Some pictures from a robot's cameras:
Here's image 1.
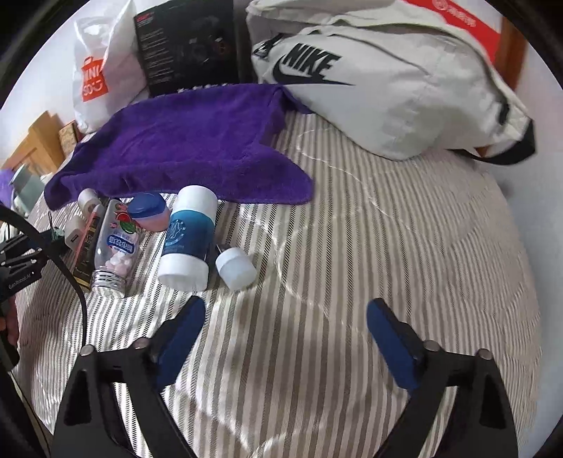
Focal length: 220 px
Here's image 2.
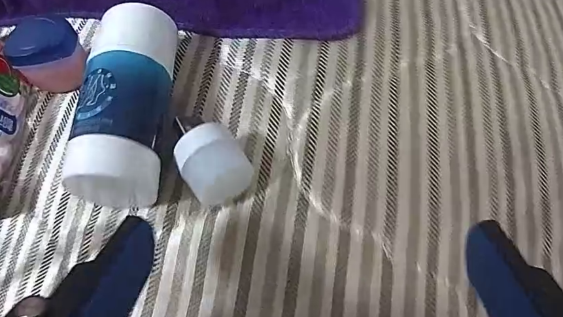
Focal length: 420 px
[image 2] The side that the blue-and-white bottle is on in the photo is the left.
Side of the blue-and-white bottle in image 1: left.
